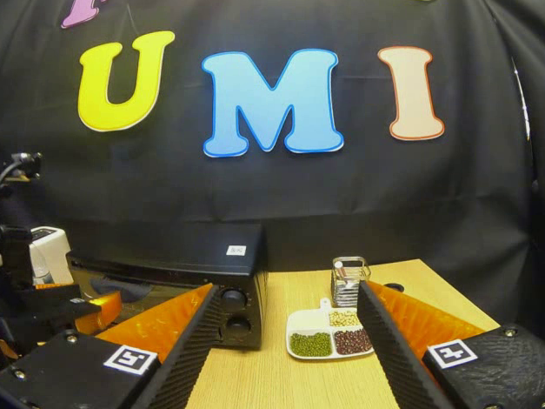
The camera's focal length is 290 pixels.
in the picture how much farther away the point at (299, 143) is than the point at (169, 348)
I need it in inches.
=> about 21.1 inches
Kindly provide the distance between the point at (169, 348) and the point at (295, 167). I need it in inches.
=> about 23.0 inches
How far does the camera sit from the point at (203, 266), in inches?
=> about 15.2 inches
